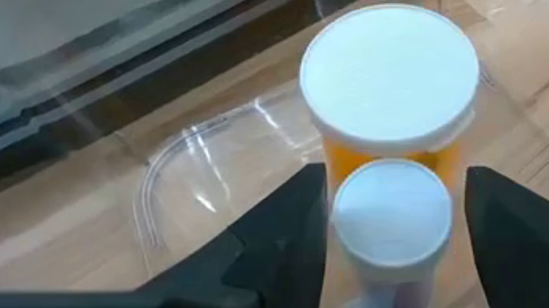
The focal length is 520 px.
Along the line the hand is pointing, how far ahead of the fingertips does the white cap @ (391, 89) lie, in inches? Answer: 0.8 in along the approach axis.
